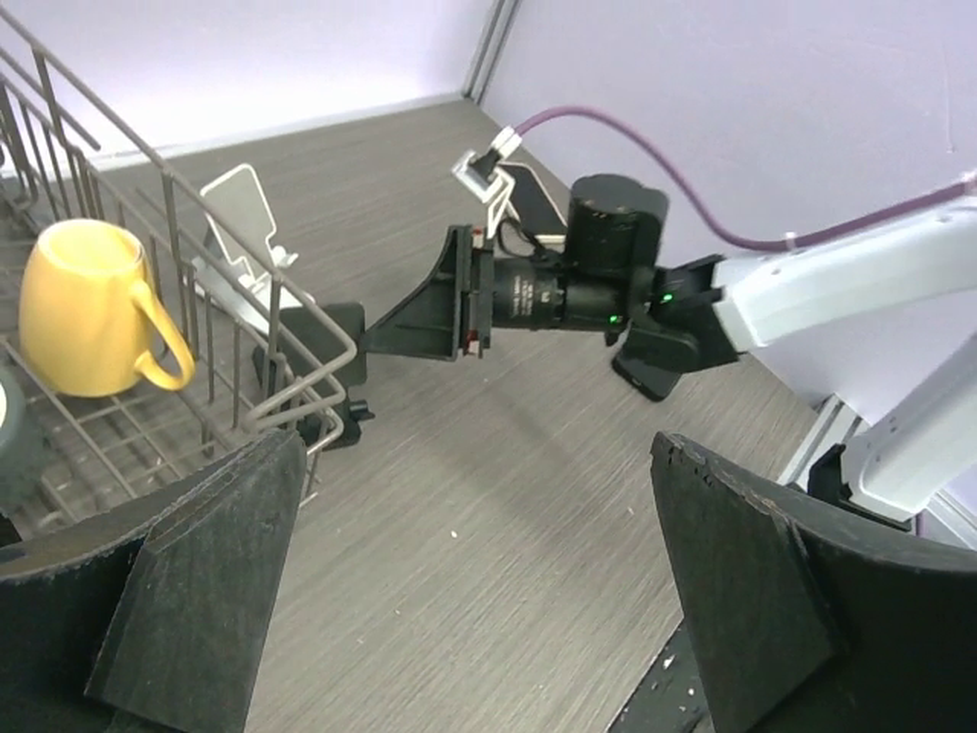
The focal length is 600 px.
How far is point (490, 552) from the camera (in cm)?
51.0
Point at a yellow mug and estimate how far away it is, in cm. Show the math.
Pixel: (93, 309)
Edge pixels: (95, 220), (110, 394)
Apparent size = √((110 - 95)² + (394 - 220)²) = 175 px
True size ≈ 11.9 cm
Depth = focal length × true size / apparent size = 600 × 11.9 / 175 = 40.8 cm
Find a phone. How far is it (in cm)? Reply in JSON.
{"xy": [535, 206], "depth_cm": 82.0}
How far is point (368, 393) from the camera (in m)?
0.559
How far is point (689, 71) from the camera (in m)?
0.756
